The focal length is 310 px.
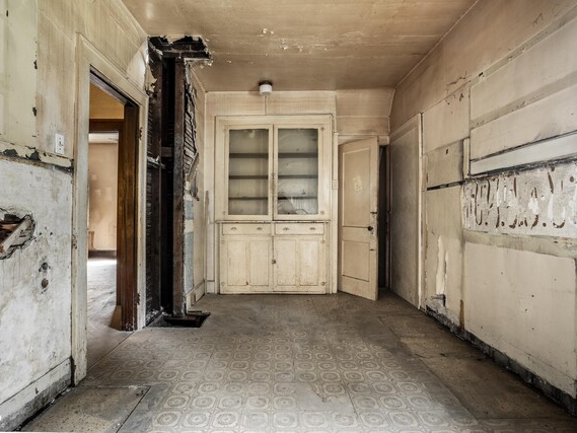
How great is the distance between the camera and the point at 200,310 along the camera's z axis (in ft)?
11.6

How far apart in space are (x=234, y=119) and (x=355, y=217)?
7.21 feet

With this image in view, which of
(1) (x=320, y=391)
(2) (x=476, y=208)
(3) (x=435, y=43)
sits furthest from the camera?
(3) (x=435, y=43)

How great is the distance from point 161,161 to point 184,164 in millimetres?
227

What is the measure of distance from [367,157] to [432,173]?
0.98 meters

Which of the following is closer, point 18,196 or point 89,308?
point 18,196

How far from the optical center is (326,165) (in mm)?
4319

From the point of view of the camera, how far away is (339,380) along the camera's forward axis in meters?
1.99

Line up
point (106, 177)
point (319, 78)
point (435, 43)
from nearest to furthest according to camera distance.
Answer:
point (435, 43) < point (319, 78) < point (106, 177)

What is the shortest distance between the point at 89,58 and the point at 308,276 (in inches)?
132

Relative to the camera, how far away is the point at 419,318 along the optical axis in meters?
3.22

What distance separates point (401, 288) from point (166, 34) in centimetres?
397

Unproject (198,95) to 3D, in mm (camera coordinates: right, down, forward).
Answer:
(-1166, -1564, 4016)

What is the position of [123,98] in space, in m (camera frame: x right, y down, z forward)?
(-1.40, -1.00, 2.65)

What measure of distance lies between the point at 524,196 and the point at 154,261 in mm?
3253

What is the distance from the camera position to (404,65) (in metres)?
3.58

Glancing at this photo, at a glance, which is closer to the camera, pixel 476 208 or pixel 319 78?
pixel 476 208

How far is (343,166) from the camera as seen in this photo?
14.4 ft

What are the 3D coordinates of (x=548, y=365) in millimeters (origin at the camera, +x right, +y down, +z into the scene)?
(1551, 891, 1789)

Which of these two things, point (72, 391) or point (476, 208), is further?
point (476, 208)

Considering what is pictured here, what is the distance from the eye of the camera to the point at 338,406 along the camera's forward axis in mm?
1728

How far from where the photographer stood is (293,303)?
3.83 metres

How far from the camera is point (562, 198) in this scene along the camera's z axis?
171 centimetres
